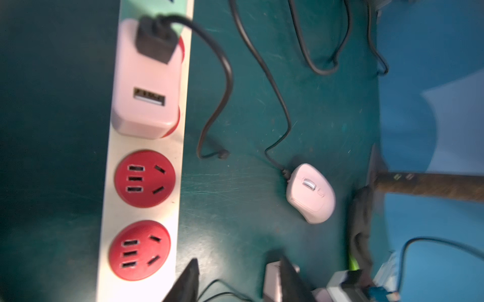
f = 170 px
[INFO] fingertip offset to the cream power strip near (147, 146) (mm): 59 to the left, 49 up and 39 forward
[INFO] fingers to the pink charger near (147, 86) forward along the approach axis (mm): 16
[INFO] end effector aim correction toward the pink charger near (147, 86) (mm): 39 to the left and 83 up
